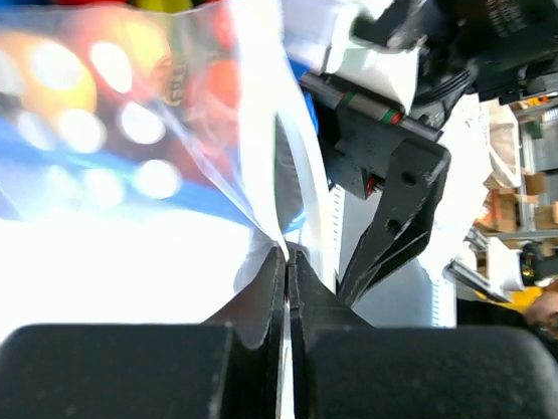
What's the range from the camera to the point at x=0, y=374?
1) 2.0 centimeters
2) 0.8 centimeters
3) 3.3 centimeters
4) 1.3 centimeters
3) 3.3 centimeters
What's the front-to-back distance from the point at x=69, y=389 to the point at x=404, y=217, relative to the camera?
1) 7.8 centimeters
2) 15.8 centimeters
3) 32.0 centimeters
2) 15.8 centimeters
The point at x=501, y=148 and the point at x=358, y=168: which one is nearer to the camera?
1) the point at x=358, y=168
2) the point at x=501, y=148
1) the point at x=358, y=168
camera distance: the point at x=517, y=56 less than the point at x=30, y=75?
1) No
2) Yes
2) Yes
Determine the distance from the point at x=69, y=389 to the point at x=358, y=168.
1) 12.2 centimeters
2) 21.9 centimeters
2) 21.9 centimeters
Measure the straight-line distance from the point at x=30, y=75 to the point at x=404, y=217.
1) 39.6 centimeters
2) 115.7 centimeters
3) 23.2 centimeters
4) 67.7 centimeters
3) 23.2 centimeters
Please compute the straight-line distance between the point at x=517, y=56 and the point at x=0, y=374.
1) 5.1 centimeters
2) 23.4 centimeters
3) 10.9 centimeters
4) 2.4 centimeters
2) 23.4 centimeters
